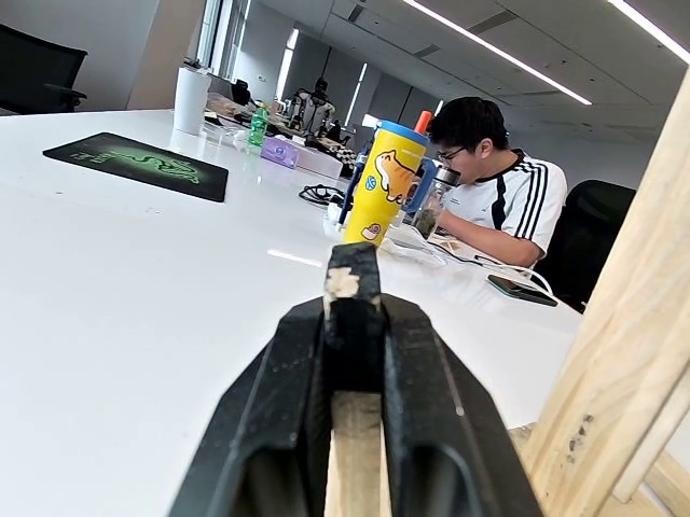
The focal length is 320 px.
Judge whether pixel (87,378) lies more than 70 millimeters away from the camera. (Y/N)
Y
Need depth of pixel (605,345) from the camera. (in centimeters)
13.1 centimeters
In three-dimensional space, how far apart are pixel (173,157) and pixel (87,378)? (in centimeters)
61.0 centimeters
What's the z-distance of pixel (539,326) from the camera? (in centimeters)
54.4 centimeters
